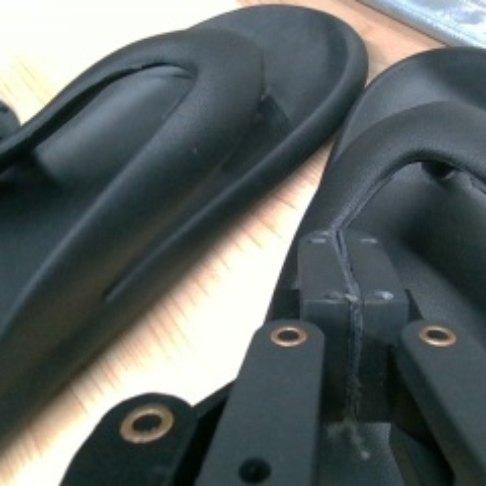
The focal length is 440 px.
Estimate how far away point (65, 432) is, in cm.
16.5
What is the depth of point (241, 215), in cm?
18.7
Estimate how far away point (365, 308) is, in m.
0.078
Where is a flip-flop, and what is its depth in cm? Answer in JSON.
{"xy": [75, 274], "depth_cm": 15.4}
